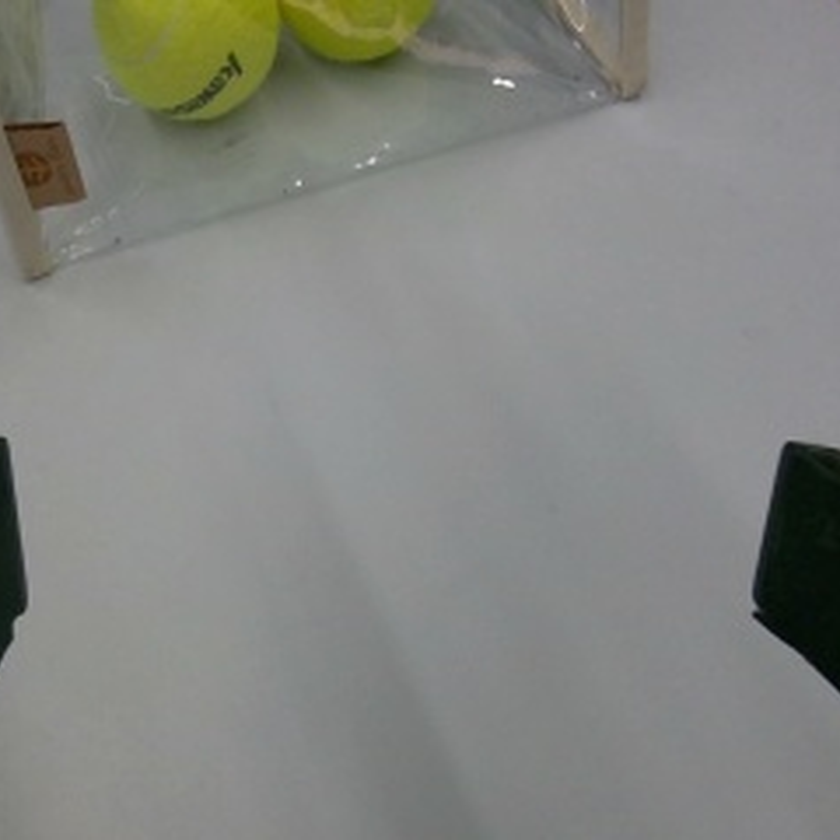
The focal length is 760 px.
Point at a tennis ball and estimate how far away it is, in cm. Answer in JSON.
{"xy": [187, 50], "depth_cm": 26.3}
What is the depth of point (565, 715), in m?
0.199
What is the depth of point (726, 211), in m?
0.275
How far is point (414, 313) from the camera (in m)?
0.258
